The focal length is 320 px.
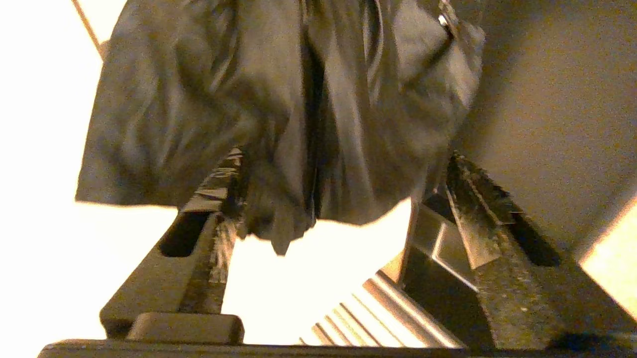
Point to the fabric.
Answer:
[298,100]

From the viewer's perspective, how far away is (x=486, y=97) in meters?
0.41
